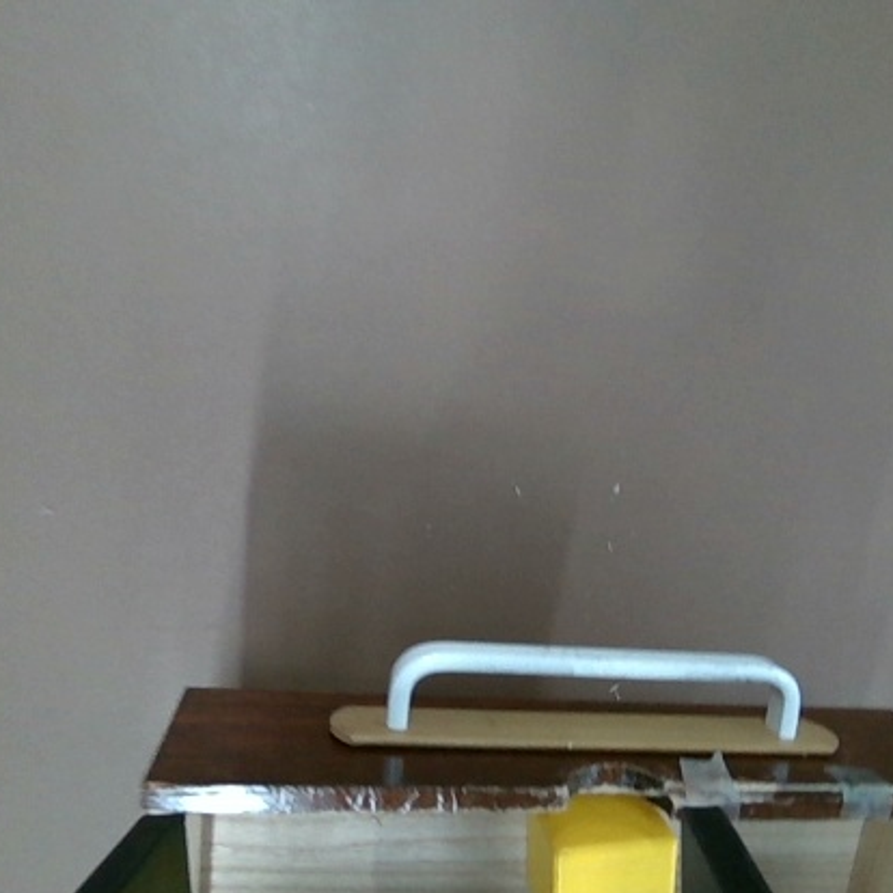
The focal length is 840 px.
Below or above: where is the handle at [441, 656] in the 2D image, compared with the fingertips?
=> Above.
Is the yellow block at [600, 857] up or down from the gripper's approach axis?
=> Down.
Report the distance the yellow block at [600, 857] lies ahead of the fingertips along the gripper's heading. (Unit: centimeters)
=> 13.4 cm.
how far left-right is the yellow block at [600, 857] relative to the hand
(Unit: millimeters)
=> 52 mm right.
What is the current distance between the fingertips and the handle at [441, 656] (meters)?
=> 0.141 m.
